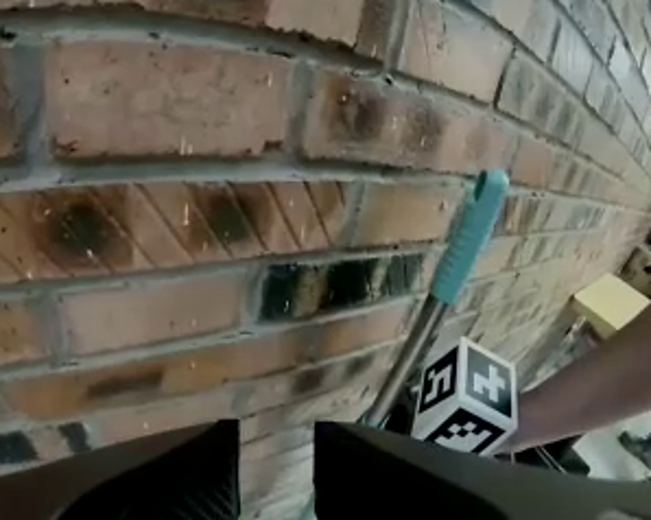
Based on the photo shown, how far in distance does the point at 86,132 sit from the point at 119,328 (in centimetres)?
11.6

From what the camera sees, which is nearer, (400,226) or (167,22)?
(167,22)

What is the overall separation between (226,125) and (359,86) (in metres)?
0.080

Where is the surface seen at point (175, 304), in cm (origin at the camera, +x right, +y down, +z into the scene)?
(-9.1, 2.7, 18.5)

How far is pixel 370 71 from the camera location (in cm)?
17.4

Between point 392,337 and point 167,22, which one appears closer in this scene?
point 167,22

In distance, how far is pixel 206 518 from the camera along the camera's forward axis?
78 millimetres

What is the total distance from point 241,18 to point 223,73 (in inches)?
1.02

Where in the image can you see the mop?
(435,313)

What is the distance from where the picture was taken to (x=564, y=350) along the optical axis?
180.2cm

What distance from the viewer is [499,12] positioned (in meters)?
0.200

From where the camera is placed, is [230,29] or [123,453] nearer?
[123,453]

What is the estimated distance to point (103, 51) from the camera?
100 millimetres

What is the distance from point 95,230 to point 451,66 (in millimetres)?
240

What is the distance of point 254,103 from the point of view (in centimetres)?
14.9

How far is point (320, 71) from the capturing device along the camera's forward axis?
0.519 ft

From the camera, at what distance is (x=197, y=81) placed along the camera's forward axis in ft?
0.423

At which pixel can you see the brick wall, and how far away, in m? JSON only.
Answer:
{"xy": [114, 88], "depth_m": 0.111}

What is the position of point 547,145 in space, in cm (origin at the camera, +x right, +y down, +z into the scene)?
(25.3, -12.8, 33.7)
